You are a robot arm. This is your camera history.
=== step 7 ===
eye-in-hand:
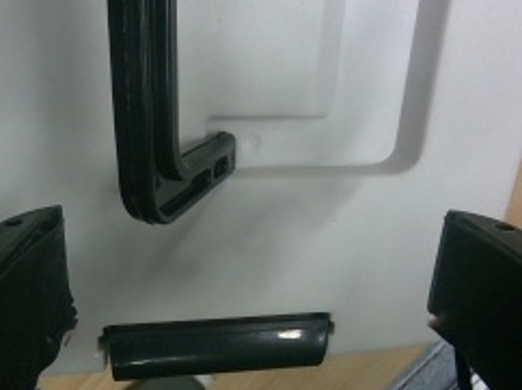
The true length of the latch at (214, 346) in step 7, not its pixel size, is 6.6 centimetres.
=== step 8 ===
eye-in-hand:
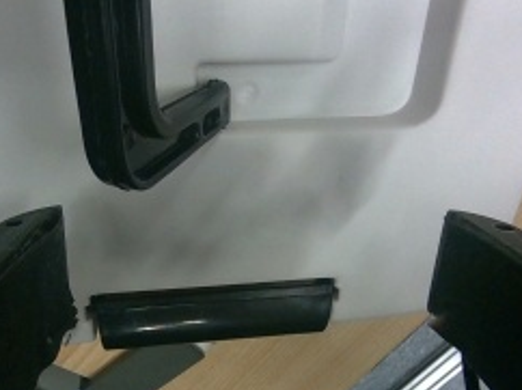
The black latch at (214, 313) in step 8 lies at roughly 12.9 centimetres from the camera.
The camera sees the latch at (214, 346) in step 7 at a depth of 13.8 centimetres.
